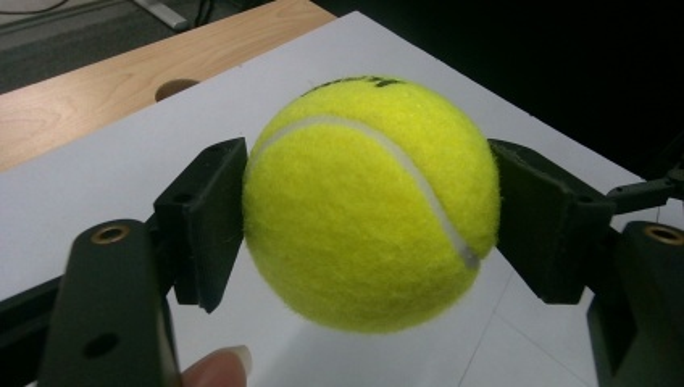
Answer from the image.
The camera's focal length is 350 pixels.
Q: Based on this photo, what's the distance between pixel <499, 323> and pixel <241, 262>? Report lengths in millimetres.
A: 174 millimetres.
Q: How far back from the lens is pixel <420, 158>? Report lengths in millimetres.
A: 79 millimetres.
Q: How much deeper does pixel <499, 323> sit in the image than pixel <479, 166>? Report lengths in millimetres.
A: 146 millimetres.
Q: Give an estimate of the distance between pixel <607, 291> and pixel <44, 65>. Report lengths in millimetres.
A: 1632 millimetres.
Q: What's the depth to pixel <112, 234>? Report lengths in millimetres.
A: 74 millimetres.
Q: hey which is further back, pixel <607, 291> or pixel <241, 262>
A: Pixel <241, 262>.
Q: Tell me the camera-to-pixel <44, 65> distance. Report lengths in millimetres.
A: 1202 millimetres.
